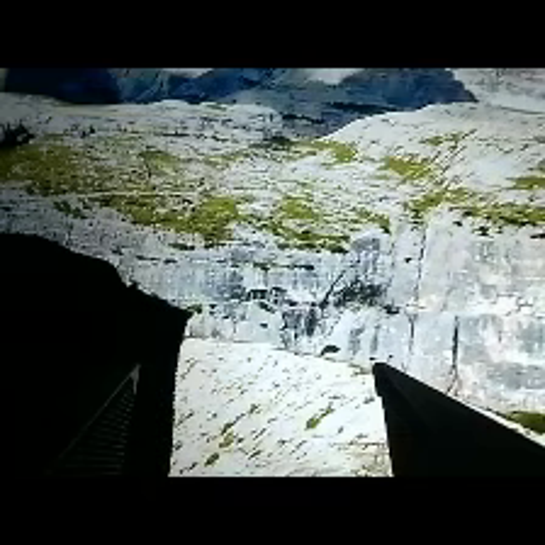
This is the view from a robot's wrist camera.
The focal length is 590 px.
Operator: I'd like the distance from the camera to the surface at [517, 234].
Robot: 39.7 centimetres
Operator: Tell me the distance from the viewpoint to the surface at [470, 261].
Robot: 40.5 centimetres
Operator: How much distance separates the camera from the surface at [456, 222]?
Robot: 41.1 centimetres
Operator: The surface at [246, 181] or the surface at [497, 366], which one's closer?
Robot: The surface at [497, 366]
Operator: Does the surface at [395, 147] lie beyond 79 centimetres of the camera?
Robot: No
